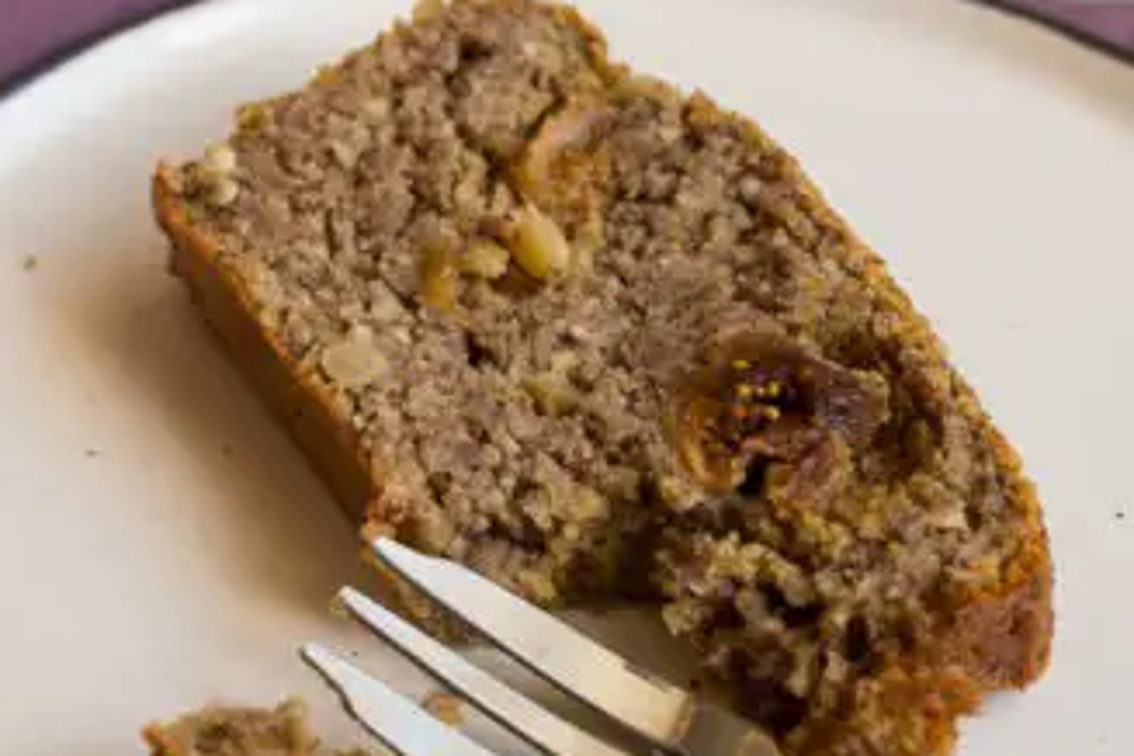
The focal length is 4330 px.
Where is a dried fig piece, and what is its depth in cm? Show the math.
Pixel: (775, 421)
Opposite edges: (677, 428), (886, 414)
Span in pixels = √((886 - 677)² + (428 - 414)²) = 209 px
Real span ≈ 2.4 cm
Distance from the camera = focal length × real span / span in pixels = 4330 × 2.4 / 209 = 49.7 cm
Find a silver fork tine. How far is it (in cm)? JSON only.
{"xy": [511, 705], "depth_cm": 47.7}
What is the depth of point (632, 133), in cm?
54.3
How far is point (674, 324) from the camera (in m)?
0.519
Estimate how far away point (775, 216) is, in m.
0.532
